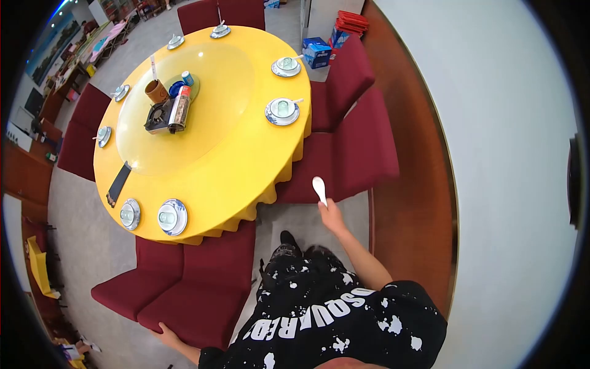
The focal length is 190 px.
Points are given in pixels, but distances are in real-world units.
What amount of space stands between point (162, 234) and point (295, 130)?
77.6 centimetres

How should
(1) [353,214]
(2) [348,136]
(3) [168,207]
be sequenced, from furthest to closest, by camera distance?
(1) [353,214], (2) [348,136], (3) [168,207]

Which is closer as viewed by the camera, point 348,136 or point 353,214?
point 348,136

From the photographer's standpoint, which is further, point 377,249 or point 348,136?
point 377,249

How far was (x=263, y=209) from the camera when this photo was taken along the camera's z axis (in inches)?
58.19

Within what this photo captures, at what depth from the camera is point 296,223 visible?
148.3 centimetres

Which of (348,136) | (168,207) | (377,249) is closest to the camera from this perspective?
(168,207)

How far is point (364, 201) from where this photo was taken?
158.9cm

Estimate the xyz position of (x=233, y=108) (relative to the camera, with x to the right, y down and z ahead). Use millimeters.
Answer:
(-297, -364, 855)

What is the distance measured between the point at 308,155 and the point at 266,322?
0.949 metres

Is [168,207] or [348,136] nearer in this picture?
[168,207]

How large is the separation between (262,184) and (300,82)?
581mm

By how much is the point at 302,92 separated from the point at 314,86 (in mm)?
506

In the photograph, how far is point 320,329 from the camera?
21.1 cm

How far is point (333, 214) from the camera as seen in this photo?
1.888ft

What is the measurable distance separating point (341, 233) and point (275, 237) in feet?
3.314

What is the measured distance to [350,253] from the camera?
1.652 ft

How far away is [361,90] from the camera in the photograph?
816mm

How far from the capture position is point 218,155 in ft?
2.670

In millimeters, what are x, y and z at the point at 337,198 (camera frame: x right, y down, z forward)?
(252, 93, 1067)

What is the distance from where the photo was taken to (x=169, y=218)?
0.689 meters

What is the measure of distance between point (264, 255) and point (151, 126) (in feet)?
3.968

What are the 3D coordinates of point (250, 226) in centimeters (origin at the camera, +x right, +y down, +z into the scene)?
(-23.4, 24.2, 100.7)
